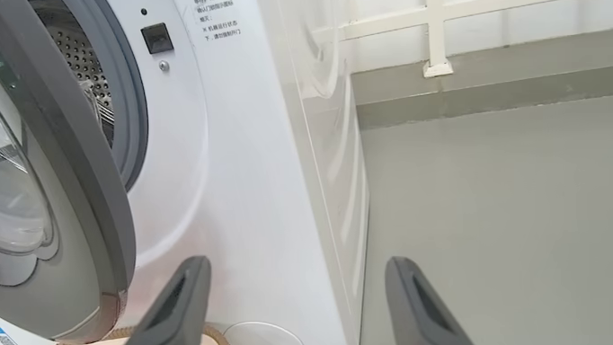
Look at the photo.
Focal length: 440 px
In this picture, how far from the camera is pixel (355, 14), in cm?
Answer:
121.9cm.
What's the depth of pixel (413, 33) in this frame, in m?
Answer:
1.219m.
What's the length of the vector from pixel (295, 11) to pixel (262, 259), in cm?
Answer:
24.7cm.
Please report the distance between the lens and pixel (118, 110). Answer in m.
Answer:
0.406m.
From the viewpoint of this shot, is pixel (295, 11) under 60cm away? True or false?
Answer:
True.
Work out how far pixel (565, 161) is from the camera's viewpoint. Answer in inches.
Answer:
34.0in.
